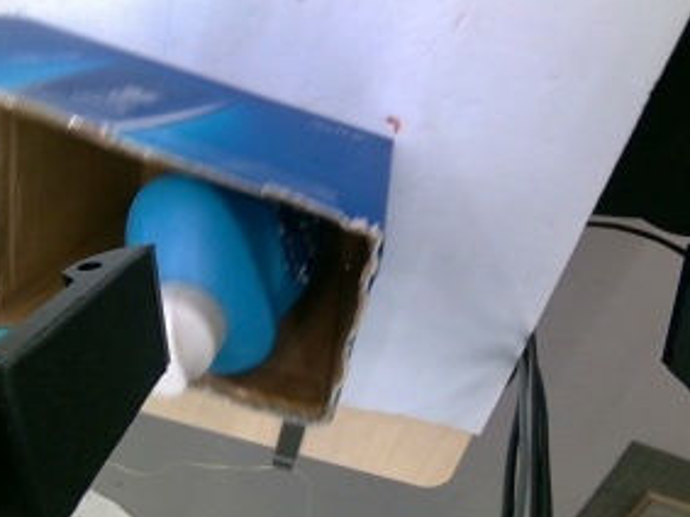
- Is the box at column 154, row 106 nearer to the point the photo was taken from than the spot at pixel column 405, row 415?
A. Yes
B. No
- A
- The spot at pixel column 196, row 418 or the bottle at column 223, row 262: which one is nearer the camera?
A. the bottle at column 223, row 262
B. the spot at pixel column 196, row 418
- A
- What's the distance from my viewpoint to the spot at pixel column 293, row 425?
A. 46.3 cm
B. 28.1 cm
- A
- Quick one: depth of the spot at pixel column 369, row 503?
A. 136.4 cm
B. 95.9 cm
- A
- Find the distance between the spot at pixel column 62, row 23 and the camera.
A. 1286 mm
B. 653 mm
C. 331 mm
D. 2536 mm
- C
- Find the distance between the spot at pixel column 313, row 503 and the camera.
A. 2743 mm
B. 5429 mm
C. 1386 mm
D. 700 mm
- C
